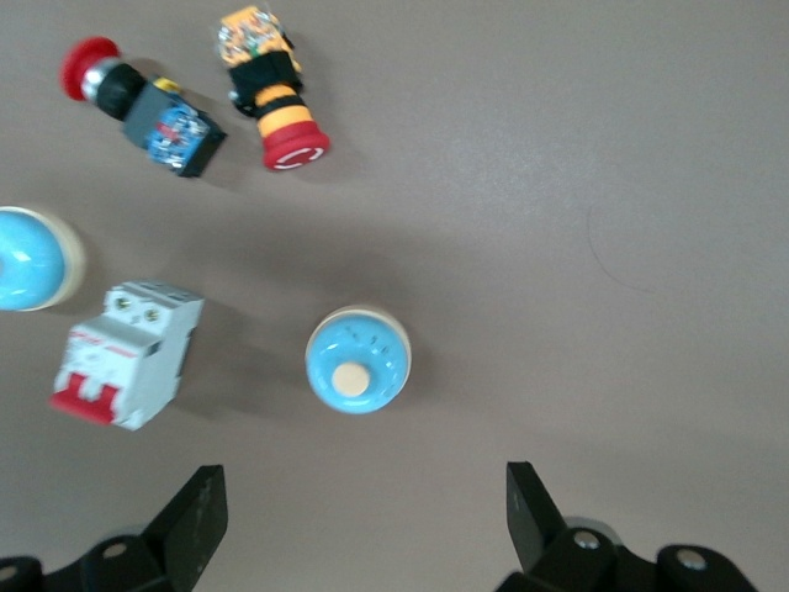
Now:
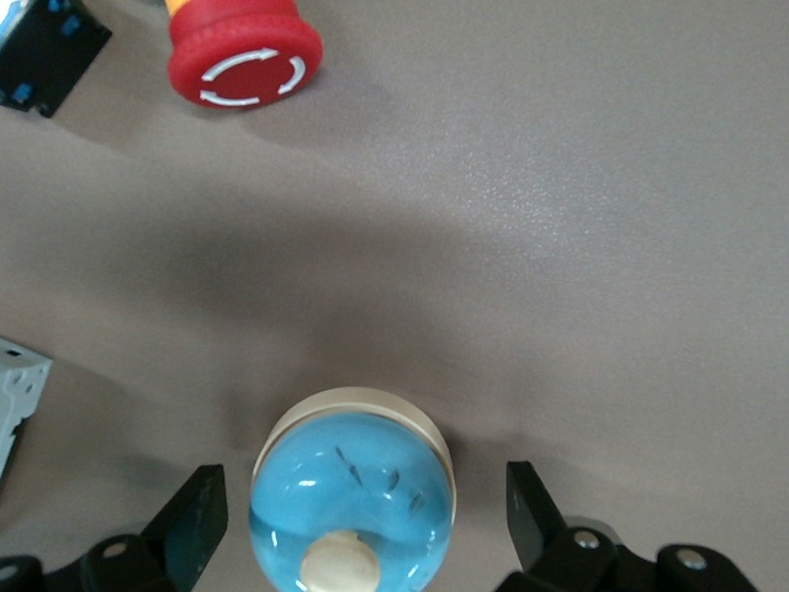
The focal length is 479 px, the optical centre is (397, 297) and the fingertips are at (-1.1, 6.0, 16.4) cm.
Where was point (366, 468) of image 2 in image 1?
[360, 335]
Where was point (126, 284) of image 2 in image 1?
[239, 258]
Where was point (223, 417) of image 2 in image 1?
[291, 327]
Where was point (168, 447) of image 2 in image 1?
[265, 343]
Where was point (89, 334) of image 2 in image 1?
[222, 285]
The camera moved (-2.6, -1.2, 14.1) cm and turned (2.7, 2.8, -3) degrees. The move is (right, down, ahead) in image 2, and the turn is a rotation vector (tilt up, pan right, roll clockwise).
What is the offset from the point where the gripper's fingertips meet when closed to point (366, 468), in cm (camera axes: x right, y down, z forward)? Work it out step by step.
Match in image 1: (360, 335)
Lens distortion: small
With the camera's turn undone = (360, 335) rotated by (-2.7, -2.8, 3) degrees = (334, 355)
Shift in y = 355 − 468 = -113 px
Pixels from centre = 355 − 297 = 58 px
Depth = (focal length × move down − pixels from centre × move ahead) / shift = (479 × (-1.2) − 58 × 14.1) / (-113) = (-574.8 − 817.8) / (-113) = -1392.6 / (-113) = 12.3 cm
Right of the camera = (x − centre x) × depth / focal length = (366 − 397) × 12.3 / 479 = -0.8 cm
Down from the camera = (y − centre y) × depth / focal length = (468 − 297) × 12.3 / 479 = 4.4 cm
Offset = (right, down, depth) − fingertips = (-0.8, 4.4, 12.3) − (-1.1, 6.0, 16.4) = (0.3, -1.6, -4.1) cm
Would the fingertips close on that exact spot? no
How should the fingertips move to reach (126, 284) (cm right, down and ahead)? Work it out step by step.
Match in image 1: (239, 258)
Lens distortion: small
With the camera's turn undone = (239, 258) rotated by (-2.7, -2.8, 3) degrees = (215, 271)
Shift in x = 215 − 126 = 89 px
Pixels from centre = 215 − 397 = -182 px
Depth = (focal length × move right − pixels from centre × move ahead) / shift = (479 × (-2.6) − (-182) × 14.1) / 89 = (-1245.4 − (-2566.2)) / 89 = 1320.8 / 89 = 14.8 cm
Right of the camera = (x − centre x) × depth / focal length = (126 − 397) × 14.8 / 479 = -8.4 cm
Down from the camera = (y − centre y) × depth / focal length = (284 − 297) × 14.8 / 479 = -0.4 cm
Offset = (right, down, depth) − fingertips = (-8.4, -0.4, 14.8) − (-1.1, 6.0, 16.4) = (-7.3, -6.4, -1.6) cm
Would the fingertips close on that exact spot? no
